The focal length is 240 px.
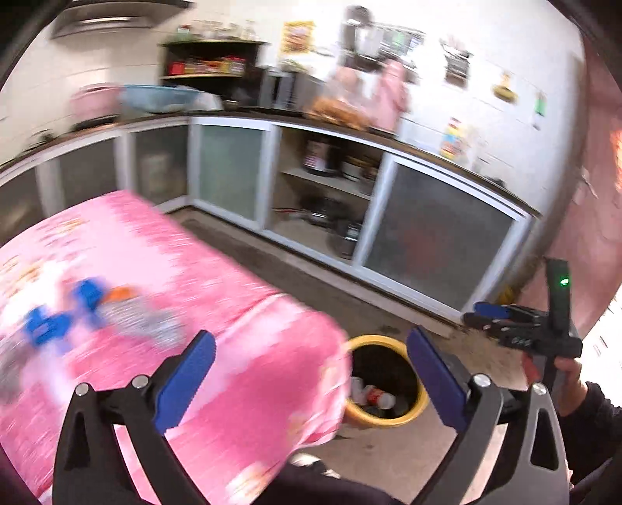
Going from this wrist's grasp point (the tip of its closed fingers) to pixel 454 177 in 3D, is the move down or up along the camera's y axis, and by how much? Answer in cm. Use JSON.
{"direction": "up", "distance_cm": 34.6}

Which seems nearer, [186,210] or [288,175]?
[288,175]

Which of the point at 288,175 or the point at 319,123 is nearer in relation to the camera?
the point at 319,123

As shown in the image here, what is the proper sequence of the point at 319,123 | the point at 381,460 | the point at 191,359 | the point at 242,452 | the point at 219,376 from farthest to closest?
the point at 319,123 → the point at 381,460 → the point at 219,376 → the point at 242,452 → the point at 191,359

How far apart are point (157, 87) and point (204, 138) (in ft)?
1.469

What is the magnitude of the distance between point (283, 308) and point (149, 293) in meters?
0.190

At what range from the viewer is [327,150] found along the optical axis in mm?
1140

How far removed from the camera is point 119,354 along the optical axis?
0.187m

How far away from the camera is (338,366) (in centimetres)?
30.6

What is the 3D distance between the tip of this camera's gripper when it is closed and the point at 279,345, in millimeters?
147

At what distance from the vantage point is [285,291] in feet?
3.681

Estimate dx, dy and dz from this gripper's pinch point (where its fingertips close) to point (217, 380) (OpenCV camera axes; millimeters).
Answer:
(-92, 79, 73)

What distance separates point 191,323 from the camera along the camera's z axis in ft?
0.826

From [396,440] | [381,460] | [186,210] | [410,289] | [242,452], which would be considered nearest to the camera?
[242,452]

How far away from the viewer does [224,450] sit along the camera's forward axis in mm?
150

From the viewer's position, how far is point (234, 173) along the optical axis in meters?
1.157

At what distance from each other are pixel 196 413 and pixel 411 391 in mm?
597

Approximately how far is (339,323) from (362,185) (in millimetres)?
655

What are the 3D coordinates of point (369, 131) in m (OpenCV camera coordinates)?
(0.264, -0.595, 0.931)

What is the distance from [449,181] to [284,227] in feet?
2.913

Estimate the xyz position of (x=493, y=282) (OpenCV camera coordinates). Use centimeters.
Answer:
(74.2, 7.3, 76.6)

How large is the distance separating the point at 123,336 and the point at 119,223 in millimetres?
319

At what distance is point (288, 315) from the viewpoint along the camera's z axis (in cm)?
30.4

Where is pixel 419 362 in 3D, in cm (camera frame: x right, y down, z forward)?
(5.0, 4.5, 9.5)

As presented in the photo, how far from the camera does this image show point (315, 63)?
1.150 meters

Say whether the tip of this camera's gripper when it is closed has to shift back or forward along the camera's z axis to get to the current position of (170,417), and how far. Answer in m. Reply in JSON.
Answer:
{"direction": "back", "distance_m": 0.070}

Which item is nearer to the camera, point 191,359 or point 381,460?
point 191,359
